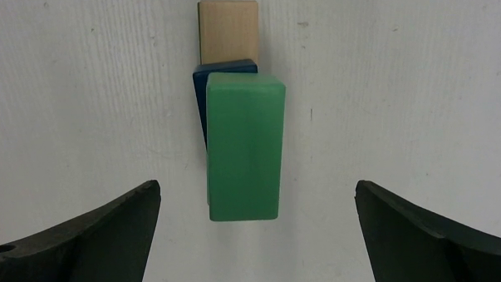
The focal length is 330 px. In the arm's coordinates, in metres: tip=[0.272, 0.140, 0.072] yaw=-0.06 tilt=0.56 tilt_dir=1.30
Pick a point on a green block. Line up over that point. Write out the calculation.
Green block: at (244, 148)
Going straight down, the gripper lands at: (260, 180)
Error right in the image ≈ -0.008 m
Error up in the image ≈ 0.022 m
Image right, in the arm's axes = (cos(yaw), sin(yaw)) = (cos(-0.06), sin(-0.06)) = (0.998, -0.060)
Image up, in the arm's axes = (-sin(yaw), cos(yaw)) = (0.060, 0.998)
Move = error right * image right + error up * image up = -0.008 * (0.998, -0.060) + 0.022 * (0.060, 0.998) = (-0.007, 0.022) m
Goal = tip + move = (0.272, 0.140) + (-0.007, 0.022) = (0.265, 0.162) m
Length of the move = sqrt((-0.007)^2 + 0.022^2) = 0.023 m
Already lined up (within 0.02 m)? 0.023 >= 0.02, so no
